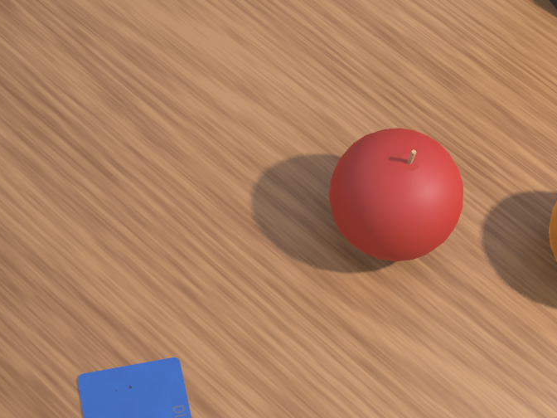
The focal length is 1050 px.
The depth of the spot at (162, 193) is 60.6 centimetres.
The depth of the spot at (152, 147) is 62.0 centimetres.
The depth of the spot at (507, 187) is 63.6 centimetres.
The depth of the spot at (556, 68) is 68.6 centimetres.
The depth of the spot at (54, 272) is 57.3 centimetres.
The depth of the spot at (357, 133) is 64.2 centimetres.
The spot at (111, 387) has a depth from the camera of 54.4 centimetres.
